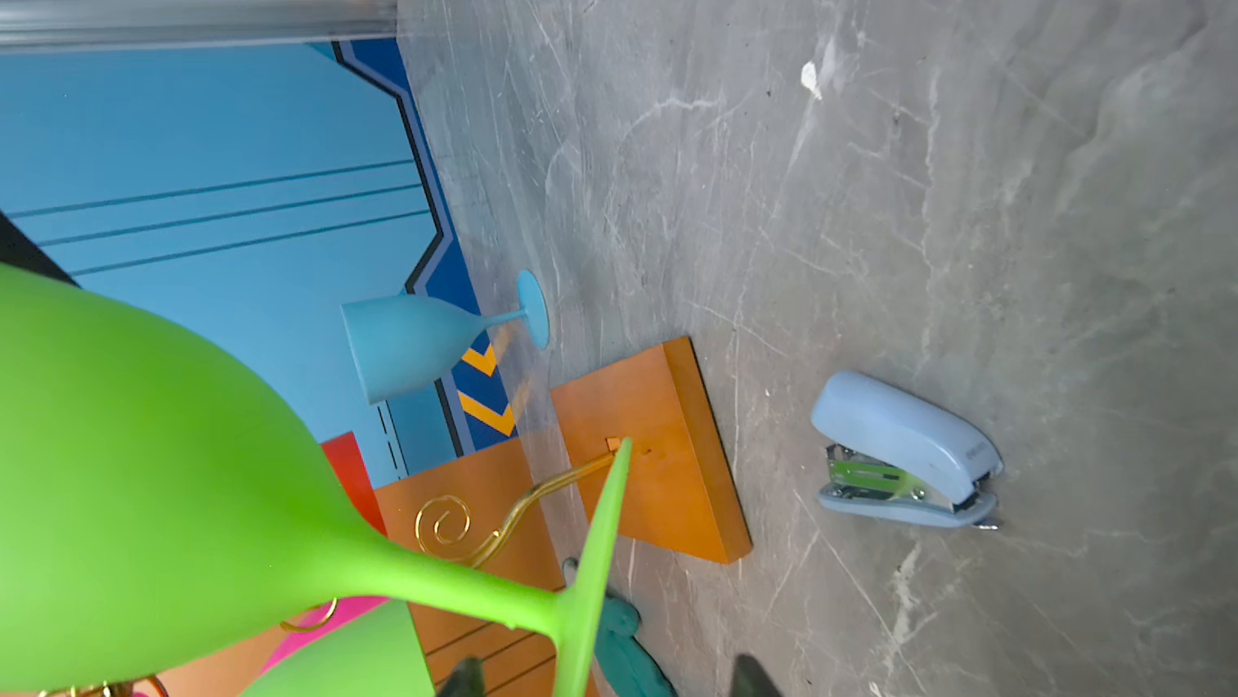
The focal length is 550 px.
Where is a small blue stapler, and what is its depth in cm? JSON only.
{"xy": [913, 460], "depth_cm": 17.8}
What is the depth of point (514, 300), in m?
0.585
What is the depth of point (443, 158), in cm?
69.7
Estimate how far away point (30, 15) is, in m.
0.610
